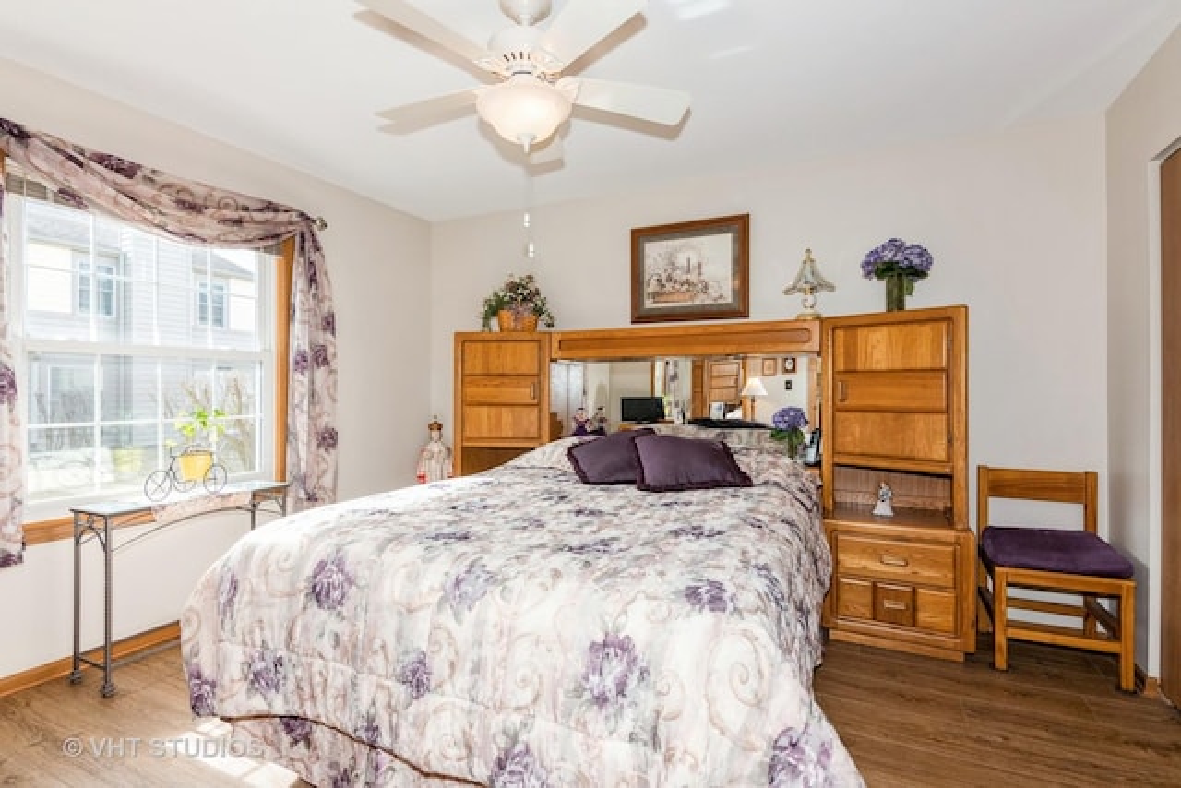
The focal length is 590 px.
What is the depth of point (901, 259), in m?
2.928
